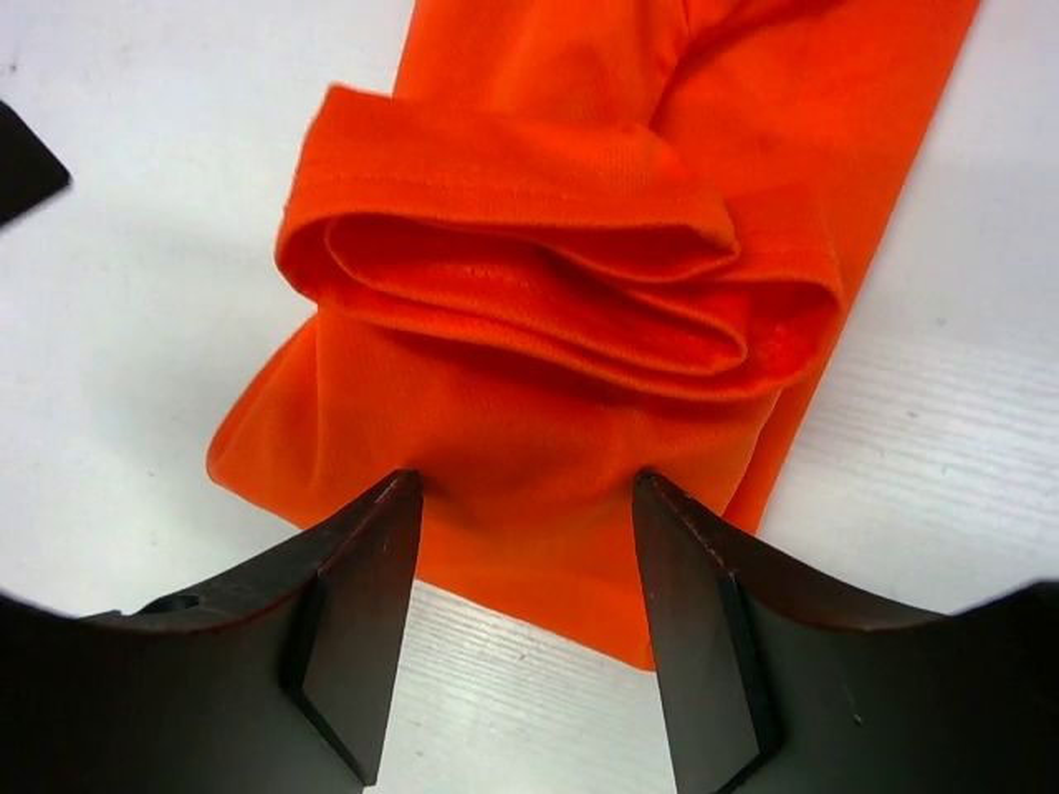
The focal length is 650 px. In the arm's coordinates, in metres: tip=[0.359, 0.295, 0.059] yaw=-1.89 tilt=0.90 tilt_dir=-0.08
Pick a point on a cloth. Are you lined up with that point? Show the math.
Cloth: at (583, 252)
Going straight down, the gripper lands at: (523, 485)
Error right in the image: about 0.020 m
Error up in the image: about 0.045 m
Image right, in the arm's axes = (cos(yaw), sin(yaw)) = (cos(-1.89), sin(-1.89)) = (-0.314, -0.949)
Image up, in the arm's axes = (-sin(yaw), cos(yaw)) = (0.949, -0.314)
Move = error right * image right + error up * image up = 0.020 * (-0.314, -0.949) + 0.045 * (0.949, -0.314) = (0.036, -0.033) m
Target = tip + move = (0.359, 0.295) + (0.036, -0.033) = (0.395, 0.262) m
Distance to move = sqrt(0.036^2 + (-0.033)^2) = 0.049 m
Lined up (within 0.02 m)? 0.049 >= 0.02, so no
